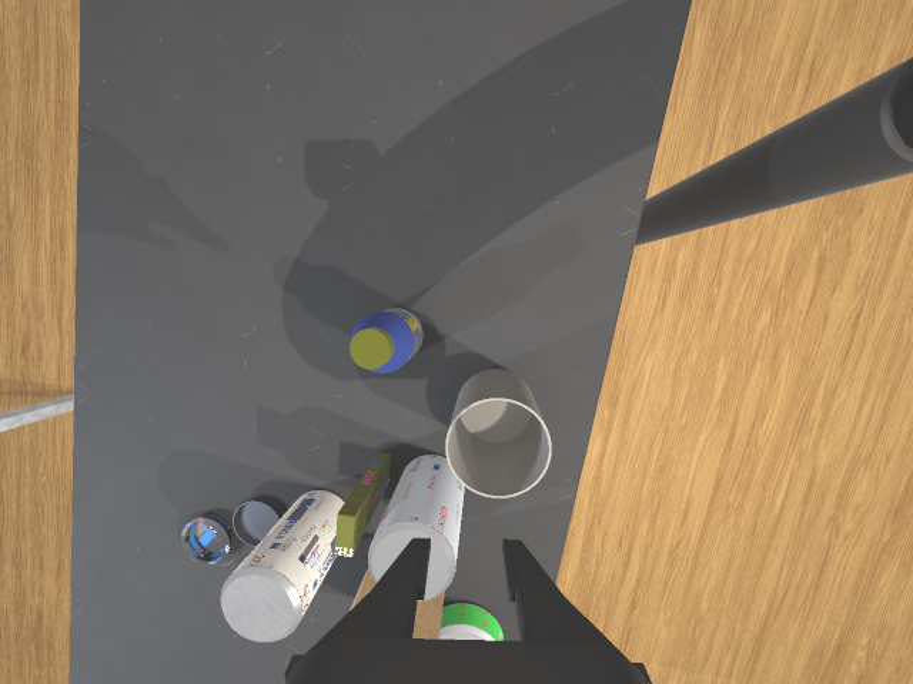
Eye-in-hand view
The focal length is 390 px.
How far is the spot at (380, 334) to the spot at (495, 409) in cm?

approx. 15.8 cm

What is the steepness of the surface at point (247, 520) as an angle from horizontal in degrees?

approx. 2 deg

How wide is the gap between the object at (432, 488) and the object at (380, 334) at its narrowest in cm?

approx. 10.2 cm

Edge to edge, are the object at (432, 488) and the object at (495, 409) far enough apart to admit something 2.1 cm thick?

yep

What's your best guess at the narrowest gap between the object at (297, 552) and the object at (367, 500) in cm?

approx. 3.9 cm

